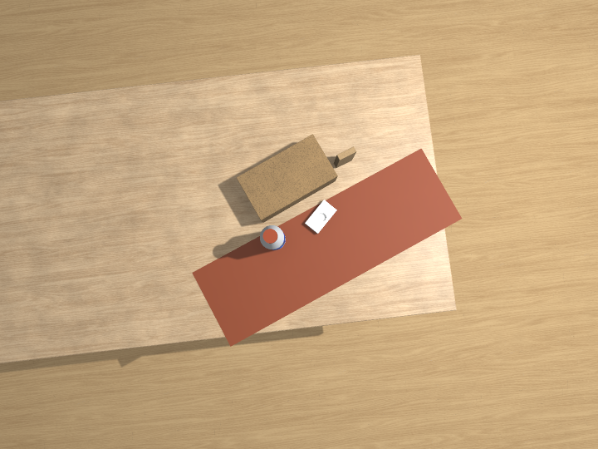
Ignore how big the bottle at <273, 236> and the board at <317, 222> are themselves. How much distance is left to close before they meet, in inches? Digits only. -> 2.2
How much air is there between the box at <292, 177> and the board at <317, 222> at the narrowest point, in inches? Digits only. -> 1.0
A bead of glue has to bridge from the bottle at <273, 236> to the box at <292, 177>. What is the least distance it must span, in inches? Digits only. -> 0.9
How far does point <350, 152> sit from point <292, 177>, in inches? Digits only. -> 5.7
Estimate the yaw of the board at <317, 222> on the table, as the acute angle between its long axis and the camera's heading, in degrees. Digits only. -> 39
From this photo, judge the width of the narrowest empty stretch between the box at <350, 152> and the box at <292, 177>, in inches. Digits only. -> 0.7
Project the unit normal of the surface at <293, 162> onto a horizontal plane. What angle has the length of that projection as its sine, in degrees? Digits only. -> 0
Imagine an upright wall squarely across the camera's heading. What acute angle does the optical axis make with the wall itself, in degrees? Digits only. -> 5
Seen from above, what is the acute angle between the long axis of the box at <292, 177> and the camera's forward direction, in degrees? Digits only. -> 60
